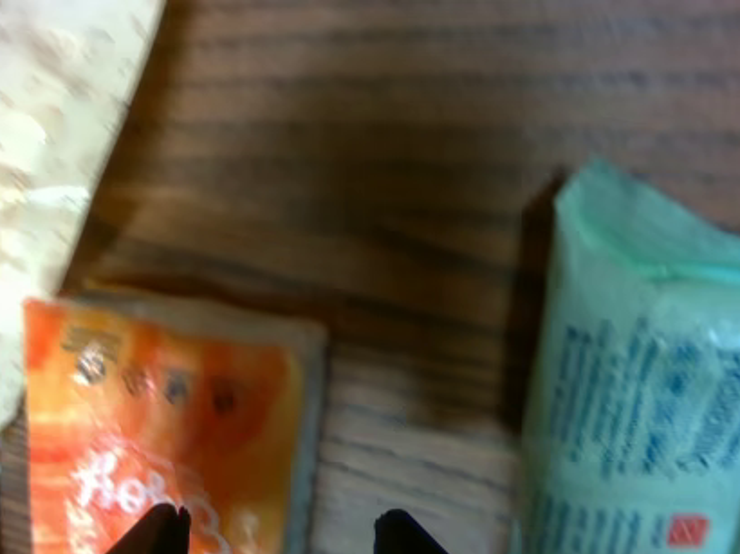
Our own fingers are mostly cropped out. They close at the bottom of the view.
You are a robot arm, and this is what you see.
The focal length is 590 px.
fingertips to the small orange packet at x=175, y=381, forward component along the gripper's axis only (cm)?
1.2 centimetres

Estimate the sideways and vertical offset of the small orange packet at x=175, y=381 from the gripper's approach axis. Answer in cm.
Left 1.8 centimetres, up 2.2 centimetres

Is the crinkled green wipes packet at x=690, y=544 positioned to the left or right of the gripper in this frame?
Right

